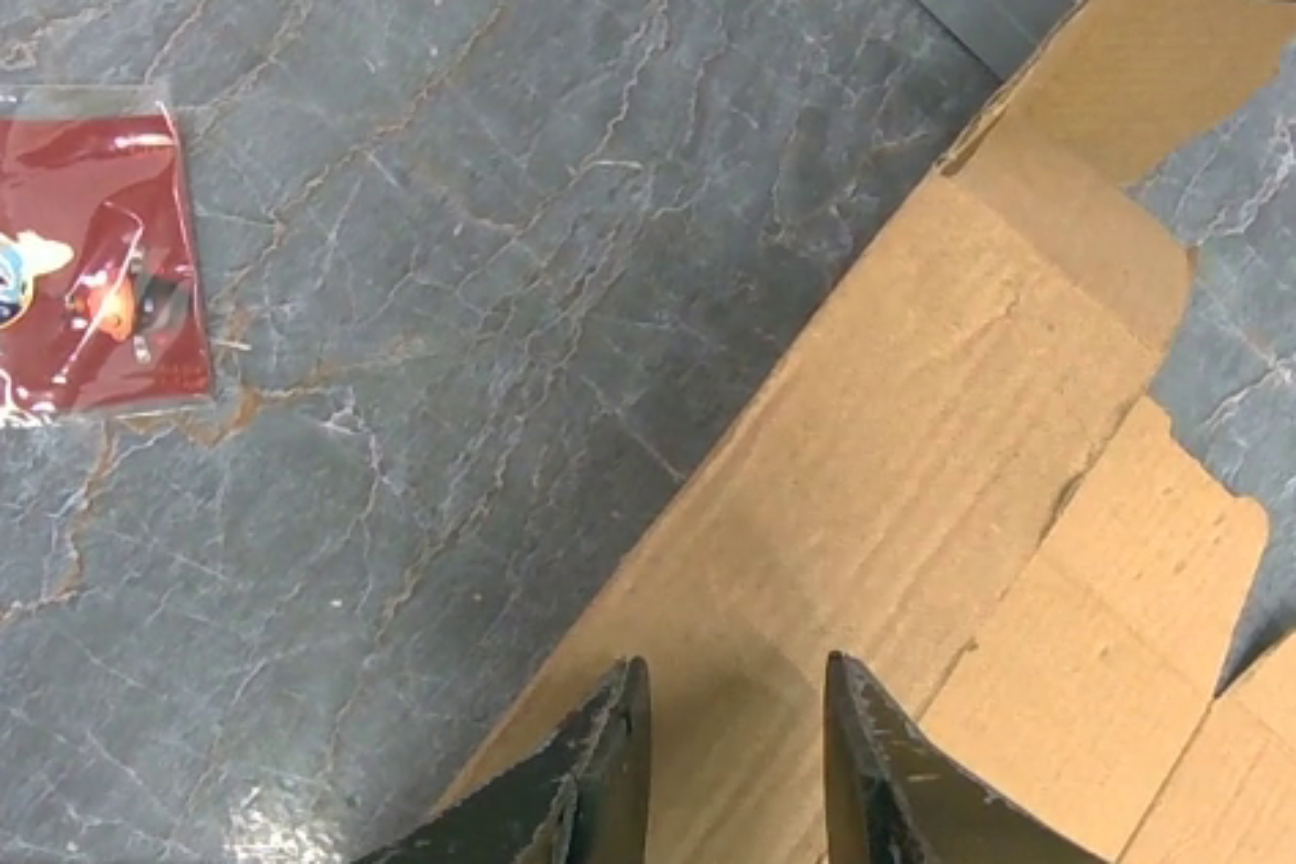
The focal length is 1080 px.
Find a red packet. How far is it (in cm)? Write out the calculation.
Location: (25, 244)
Opposite edges: (34, 116), (34, 425)
Apparent size = 425 − 116 = 309 px
True size ≈ 6.3 cm
Distance = focal length × true size / apparent size = 1080 × 6.3 / 309 = 22.0 cm
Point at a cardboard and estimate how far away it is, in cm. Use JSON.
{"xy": [870, 512], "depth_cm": 16.4}
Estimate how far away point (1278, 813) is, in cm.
28.0
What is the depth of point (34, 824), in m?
0.210
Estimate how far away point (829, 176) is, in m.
0.264
